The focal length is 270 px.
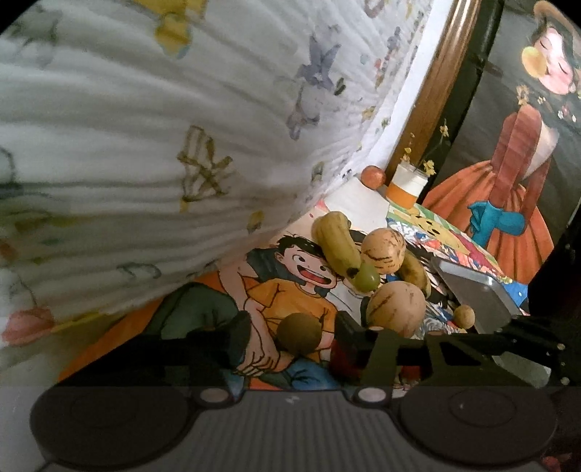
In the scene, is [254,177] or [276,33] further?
[254,177]

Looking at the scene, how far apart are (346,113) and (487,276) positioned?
42.0cm

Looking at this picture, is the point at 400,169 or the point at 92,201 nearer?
the point at 92,201

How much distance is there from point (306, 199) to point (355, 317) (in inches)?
4.37

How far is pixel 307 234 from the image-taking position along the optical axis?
306 millimetres

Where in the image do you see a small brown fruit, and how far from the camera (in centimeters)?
(464,317), 25.6 centimeters

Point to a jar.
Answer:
[405, 185]

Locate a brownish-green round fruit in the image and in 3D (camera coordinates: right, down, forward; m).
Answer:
(299,334), at (0.004, 0.051, 0.161)

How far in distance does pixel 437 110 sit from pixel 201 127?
2.335 ft

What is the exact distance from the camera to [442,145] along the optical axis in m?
0.764

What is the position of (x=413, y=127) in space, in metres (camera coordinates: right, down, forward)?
(0.318, -0.325, 0.604)

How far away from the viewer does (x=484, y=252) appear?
24.67 inches

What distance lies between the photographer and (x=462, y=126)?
2.312 ft

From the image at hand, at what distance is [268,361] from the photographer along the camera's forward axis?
15.3 centimetres

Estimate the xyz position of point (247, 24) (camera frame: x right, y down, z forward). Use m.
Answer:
(-0.015, -0.077, 0.066)

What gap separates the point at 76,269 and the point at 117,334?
0.065m

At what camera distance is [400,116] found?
61.1cm

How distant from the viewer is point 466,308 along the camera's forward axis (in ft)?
0.848

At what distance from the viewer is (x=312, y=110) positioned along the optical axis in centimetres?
14.5

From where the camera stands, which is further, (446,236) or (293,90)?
(446,236)
